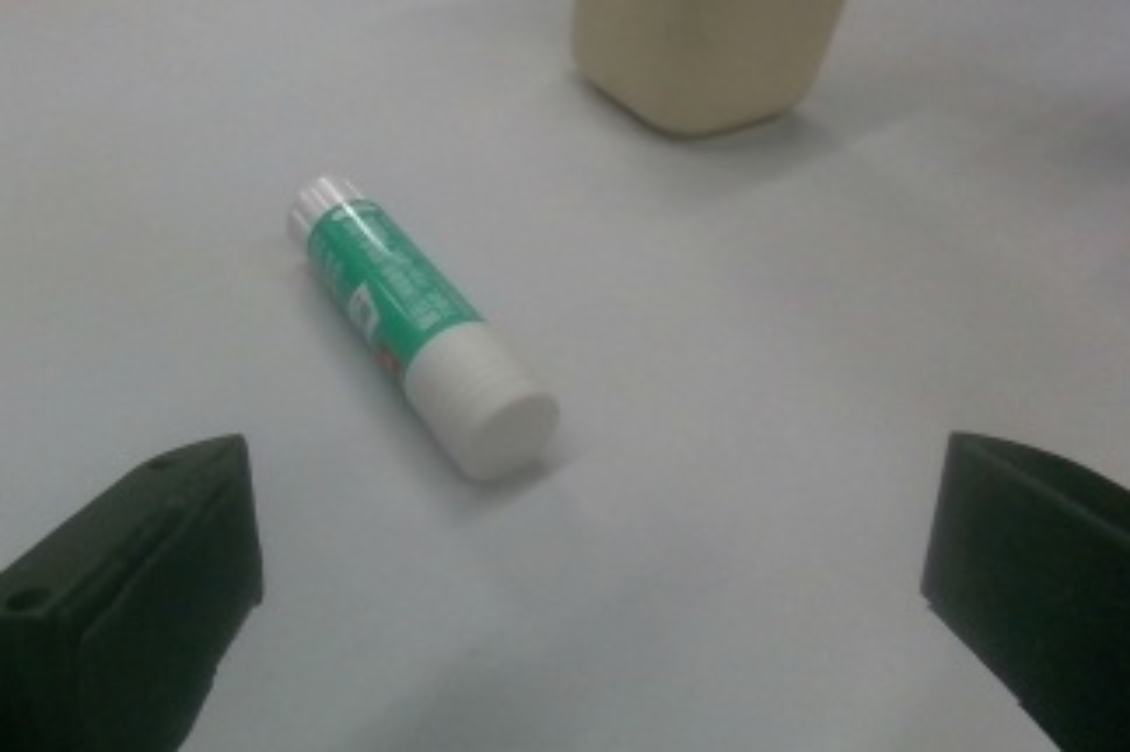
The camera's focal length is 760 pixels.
Someone told to hand over the left one of the beige cup at x=704, y=64 and the glue stick at x=484, y=407, as seen in this photo, gives the beige cup at x=704, y=64. Was that wrong?
Yes.
If a cover slid in from the right edge of the image, would the glue stick at x=484, y=407 be hidden after or before the beige cup at x=704, y=64?
After.
Tearing strips off a print of this image starting at its top, which of the beige cup at x=704, y=64 or the glue stick at x=484, y=407 is torn away first?
The beige cup.
Suppose someone insists the beige cup at x=704, y=64 is not farther from the camera than the glue stick at x=484, y=407. Are they wrong or right?
Wrong.
